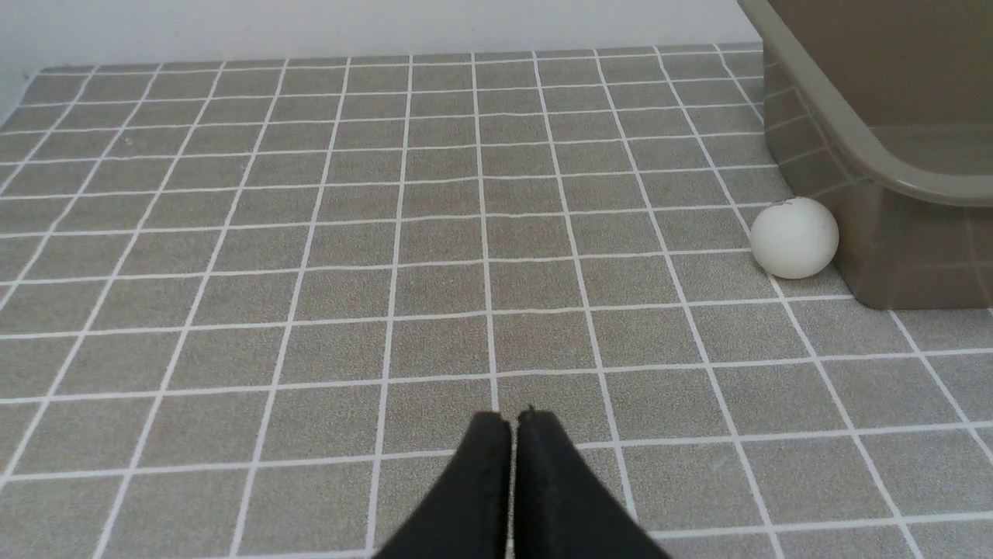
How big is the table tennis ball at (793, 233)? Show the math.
True size: about 4.1 cm
Endpoints: (785, 200), (804, 278)
Apparent size = sqrt((804 - 785)^2 + (278 - 200)^2) = 80 px
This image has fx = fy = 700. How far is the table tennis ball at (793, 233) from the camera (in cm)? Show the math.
Distance = focal length * true size / apparent size = 700 * 4.1 / 80 = 35.9 cm
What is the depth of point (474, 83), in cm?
51.5
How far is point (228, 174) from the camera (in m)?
0.427
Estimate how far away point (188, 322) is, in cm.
33.7
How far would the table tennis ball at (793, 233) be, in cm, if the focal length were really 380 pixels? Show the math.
Distance = focal length * true size / apparent size = 380 * 4.1 / 80 = 19.5 cm
